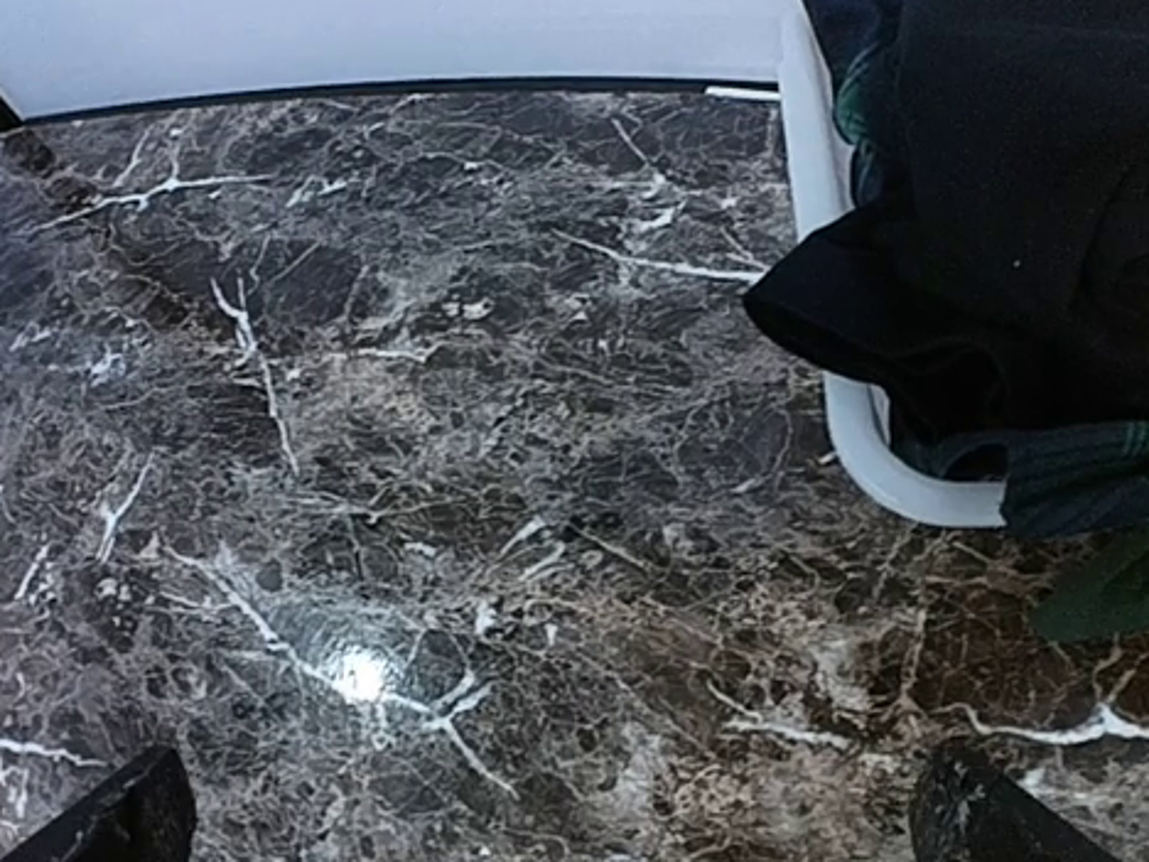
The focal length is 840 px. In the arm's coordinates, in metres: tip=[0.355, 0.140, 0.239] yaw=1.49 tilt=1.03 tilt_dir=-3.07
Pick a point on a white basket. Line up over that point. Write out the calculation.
White basket: pixel (813, 153)
Going straight down, the gripper lands at: (700, 833)
Error right in the image: about 0.071 m
Error up in the image: about 0.223 m
Image right, in the arm's axes = (cos(yaw), sin(yaw)) = (cos(1.49), sin(1.49)) = (0.081, 0.997)
Image up, in the arm's axes = (-sin(yaw), cos(yaw)) = (-0.997, 0.081)
Move = error right * image right + error up * image up = 0.071 * (0.081, 0.997) + 0.223 * (-0.997, 0.081) = (-0.217, 0.089) m
Goal = tip + move = (0.355, 0.140) + (-0.217, 0.089) = (0.138, 0.229) m
Distance to move = sqrt((-0.217)^2 + 0.089^2) = 0.235 m
Lined up before the move (within 0.02 m)? 0.235 >= 0.02, so no
